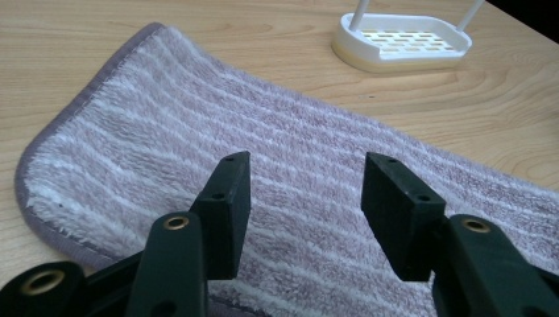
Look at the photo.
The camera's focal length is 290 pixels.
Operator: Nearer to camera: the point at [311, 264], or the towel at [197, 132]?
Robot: That would be the point at [311, 264].
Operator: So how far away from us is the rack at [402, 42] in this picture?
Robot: It's roughly 0.309 metres from the lens.
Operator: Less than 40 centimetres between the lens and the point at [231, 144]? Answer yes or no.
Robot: Yes.
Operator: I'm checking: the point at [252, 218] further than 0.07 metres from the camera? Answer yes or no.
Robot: Yes.
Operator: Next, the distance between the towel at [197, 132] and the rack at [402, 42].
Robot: Close to 0.251 metres.
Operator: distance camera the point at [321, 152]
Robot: Depth: 0.191 metres.
